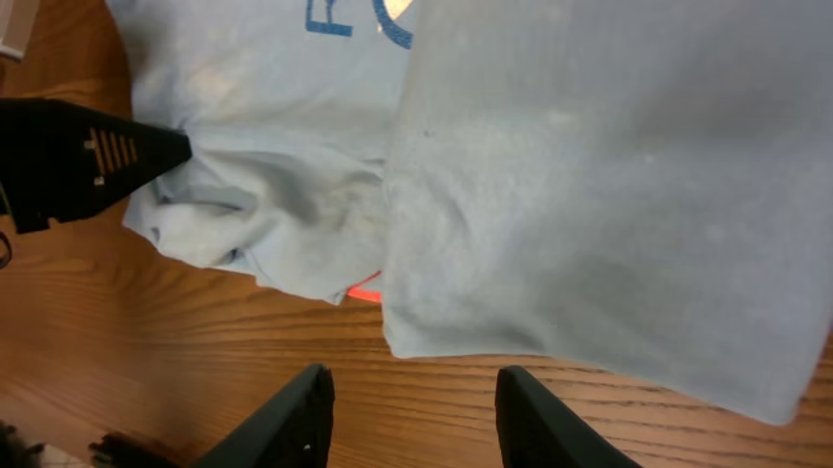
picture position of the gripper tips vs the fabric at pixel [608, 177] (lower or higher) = lower
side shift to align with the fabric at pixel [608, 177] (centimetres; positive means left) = -8.1
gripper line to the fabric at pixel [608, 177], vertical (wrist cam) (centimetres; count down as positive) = -1.9
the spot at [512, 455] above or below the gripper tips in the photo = below
